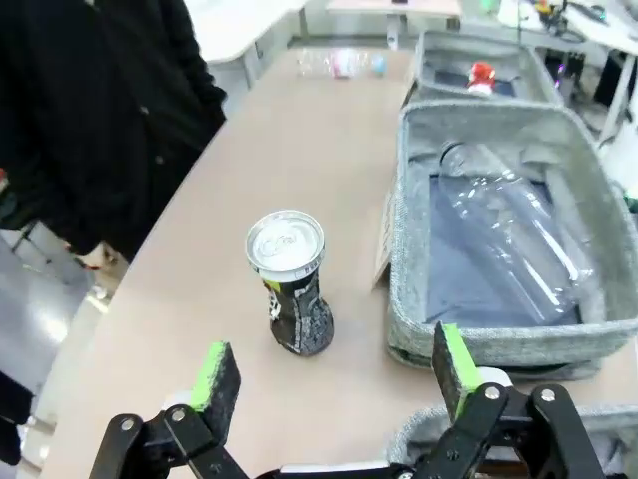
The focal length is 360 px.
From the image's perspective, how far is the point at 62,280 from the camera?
144.1 cm

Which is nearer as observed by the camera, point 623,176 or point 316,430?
point 316,430

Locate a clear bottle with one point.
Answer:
(509, 225)

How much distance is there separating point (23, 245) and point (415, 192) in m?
2.19

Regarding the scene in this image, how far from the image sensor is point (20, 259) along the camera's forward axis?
62.42 inches

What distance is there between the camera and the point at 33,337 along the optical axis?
1270 mm

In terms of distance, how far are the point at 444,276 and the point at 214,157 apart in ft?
1.24

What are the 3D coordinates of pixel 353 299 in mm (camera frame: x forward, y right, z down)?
(352, 34, 59)

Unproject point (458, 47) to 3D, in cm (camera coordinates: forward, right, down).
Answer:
(61.3, 27.6, -38.2)

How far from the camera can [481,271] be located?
0.35 m

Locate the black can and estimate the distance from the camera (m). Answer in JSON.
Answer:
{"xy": [290, 285], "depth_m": 0.233}

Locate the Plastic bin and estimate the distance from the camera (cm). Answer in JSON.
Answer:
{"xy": [499, 341], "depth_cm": 21.9}

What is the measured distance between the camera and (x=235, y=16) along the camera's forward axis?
1.12 metres

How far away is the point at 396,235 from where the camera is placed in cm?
28.6

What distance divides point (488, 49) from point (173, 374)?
754mm

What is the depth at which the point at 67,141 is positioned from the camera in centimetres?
40.8

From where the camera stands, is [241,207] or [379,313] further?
[241,207]

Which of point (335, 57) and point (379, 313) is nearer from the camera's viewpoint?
point (379, 313)

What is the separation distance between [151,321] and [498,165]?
1.499 feet

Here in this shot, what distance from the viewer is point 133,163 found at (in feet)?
1.67
